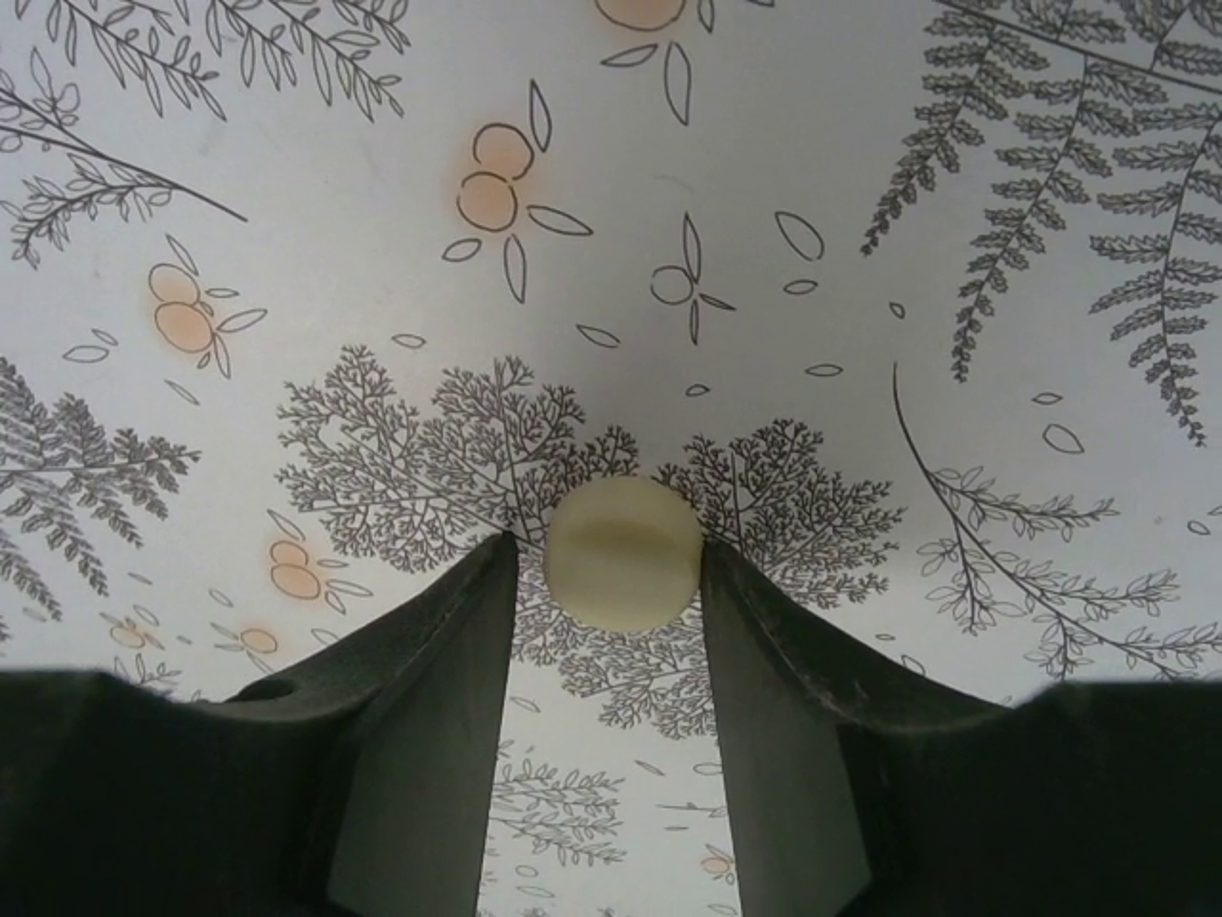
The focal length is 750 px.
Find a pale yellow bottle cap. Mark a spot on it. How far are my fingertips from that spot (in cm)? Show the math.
Where the fingertips would meet: at (605, 552), depth ≈ 14.9 cm
Pale yellow bottle cap: at (621, 562), depth ≈ 13.8 cm
Forward = object depth − fingertip depth = 13.8 − 14.9 = -1.1 cm
Right of the fingertips ≈ 0.3 cm
Down from the fingertips ≈ 0.0 cm
Total distance = √(forward² + right² + down²) = √((-1.1)² + 0.3² + 0.0²) = 1.1 cm
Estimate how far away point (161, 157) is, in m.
0.117
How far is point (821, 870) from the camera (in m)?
0.067
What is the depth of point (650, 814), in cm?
19.9
